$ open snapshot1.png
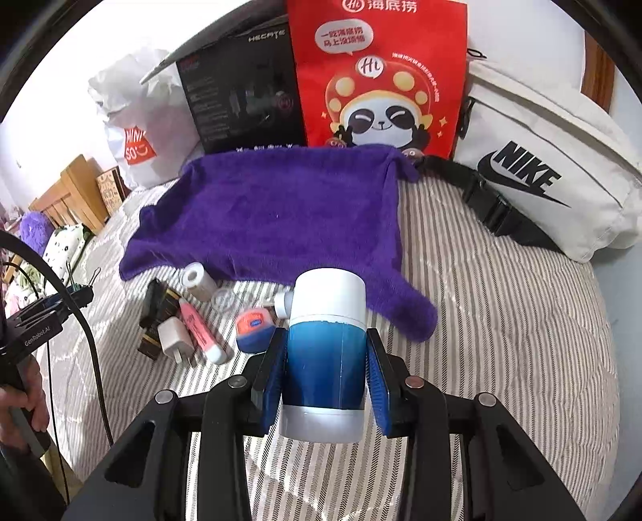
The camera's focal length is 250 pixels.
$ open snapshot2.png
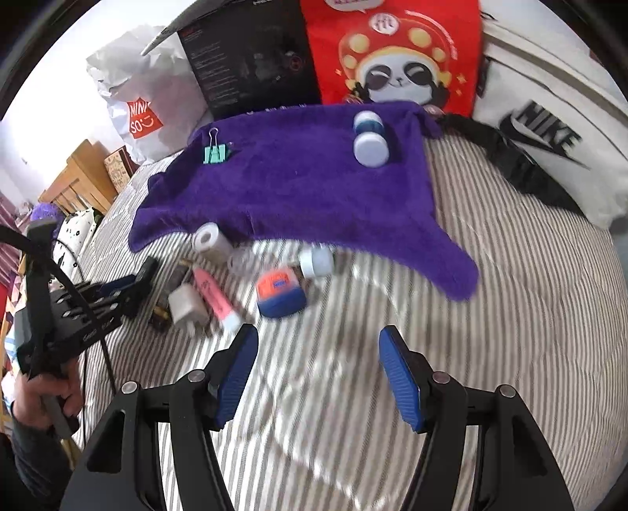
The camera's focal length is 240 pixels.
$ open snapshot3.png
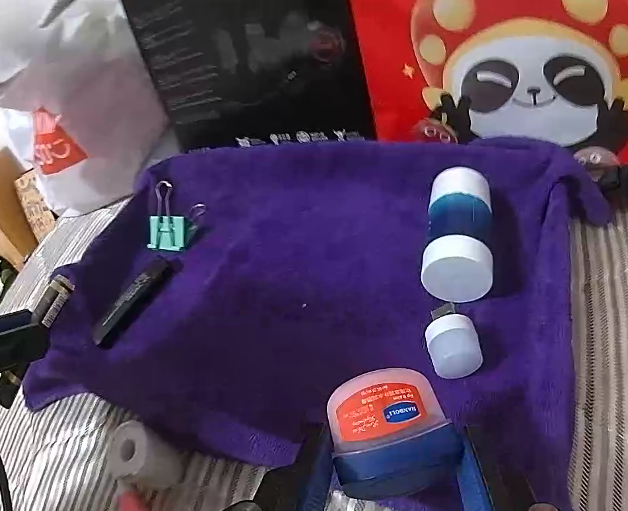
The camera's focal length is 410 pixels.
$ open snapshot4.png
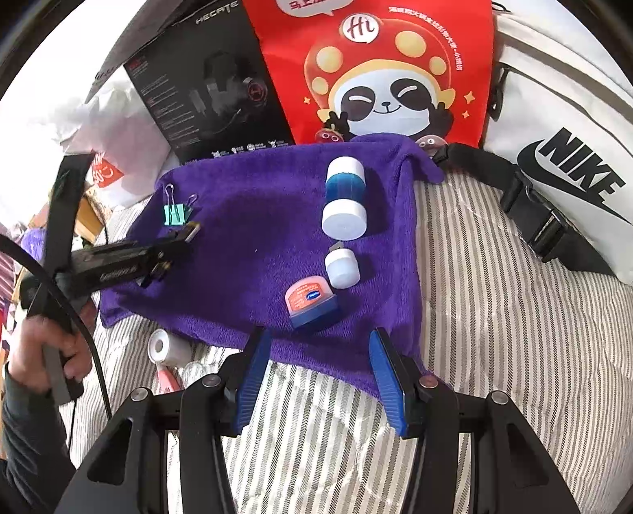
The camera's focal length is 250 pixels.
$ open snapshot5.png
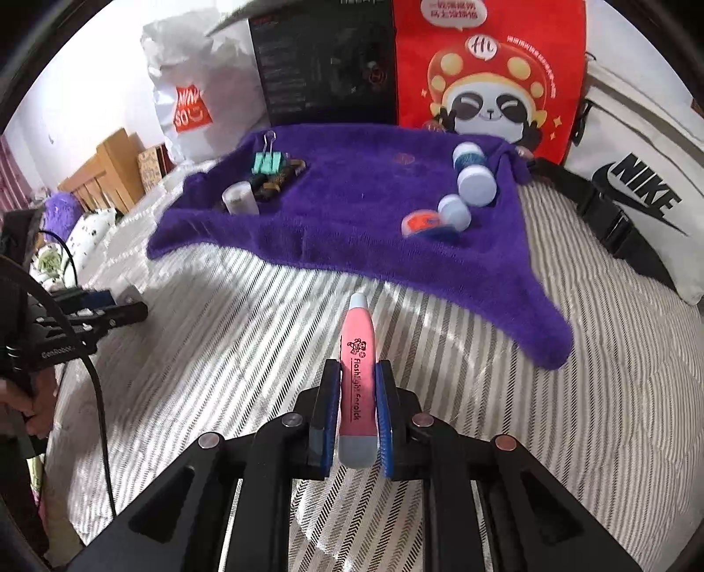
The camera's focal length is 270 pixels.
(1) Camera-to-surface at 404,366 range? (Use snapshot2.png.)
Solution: 81 millimeters
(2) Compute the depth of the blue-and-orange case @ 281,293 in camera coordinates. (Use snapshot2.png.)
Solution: 171 millimeters
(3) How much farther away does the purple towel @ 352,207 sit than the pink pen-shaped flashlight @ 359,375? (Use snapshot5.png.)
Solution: 118 millimeters
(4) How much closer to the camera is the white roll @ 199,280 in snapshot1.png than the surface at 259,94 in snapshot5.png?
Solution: 106 millimeters
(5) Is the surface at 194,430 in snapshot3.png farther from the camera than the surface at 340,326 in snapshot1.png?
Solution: yes
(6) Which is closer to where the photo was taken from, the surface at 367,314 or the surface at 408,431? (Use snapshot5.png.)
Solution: the surface at 408,431
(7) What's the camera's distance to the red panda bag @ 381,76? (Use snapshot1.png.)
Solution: 241 millimeters
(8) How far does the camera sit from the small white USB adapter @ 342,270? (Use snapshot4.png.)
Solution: 174 millimeters
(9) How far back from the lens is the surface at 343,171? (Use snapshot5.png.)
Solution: 279 millimeters
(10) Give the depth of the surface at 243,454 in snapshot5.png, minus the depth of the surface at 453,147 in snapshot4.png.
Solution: -153 millimeters
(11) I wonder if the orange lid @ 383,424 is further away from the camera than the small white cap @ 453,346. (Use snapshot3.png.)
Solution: no
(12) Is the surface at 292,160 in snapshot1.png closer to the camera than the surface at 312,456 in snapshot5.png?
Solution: no
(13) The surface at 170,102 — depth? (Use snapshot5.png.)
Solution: 284 millimeters
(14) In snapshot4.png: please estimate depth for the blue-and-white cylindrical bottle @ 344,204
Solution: 188 millimeters
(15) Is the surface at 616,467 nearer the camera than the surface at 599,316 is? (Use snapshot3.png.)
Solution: yes
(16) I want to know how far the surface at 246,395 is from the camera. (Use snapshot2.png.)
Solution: 154 millimeters
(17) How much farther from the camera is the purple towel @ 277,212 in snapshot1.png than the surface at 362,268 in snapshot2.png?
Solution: 105 millimeters
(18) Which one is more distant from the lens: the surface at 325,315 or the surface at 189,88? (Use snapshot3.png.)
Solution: the surface at 189,88
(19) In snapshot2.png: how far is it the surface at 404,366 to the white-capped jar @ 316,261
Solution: 111 millimeters
